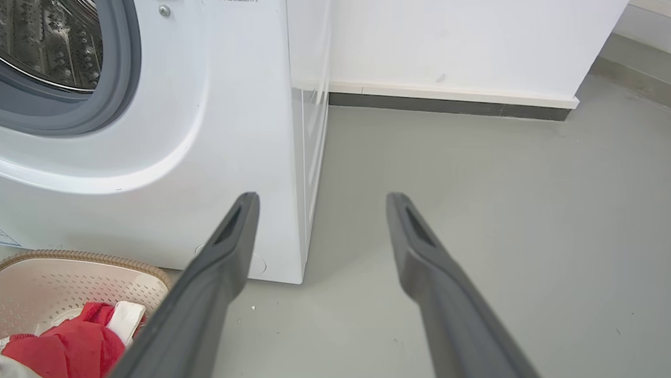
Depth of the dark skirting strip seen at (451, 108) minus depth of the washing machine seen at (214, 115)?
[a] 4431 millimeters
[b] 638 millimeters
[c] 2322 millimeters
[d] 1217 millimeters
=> [b]
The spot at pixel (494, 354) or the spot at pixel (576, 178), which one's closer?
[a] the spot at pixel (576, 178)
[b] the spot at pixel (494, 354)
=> [b]
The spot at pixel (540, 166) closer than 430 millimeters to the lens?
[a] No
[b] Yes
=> [a]
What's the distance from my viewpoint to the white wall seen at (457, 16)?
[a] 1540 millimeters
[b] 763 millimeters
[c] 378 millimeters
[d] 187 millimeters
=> [b]
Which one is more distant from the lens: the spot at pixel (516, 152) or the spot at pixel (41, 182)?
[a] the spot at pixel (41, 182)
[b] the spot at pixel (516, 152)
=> [b]
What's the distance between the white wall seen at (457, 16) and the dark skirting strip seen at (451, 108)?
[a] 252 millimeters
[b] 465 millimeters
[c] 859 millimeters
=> [a]
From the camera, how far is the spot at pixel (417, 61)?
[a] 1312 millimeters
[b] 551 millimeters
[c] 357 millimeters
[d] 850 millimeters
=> [d]
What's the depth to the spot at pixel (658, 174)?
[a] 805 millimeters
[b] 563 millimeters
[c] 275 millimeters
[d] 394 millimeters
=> [a]
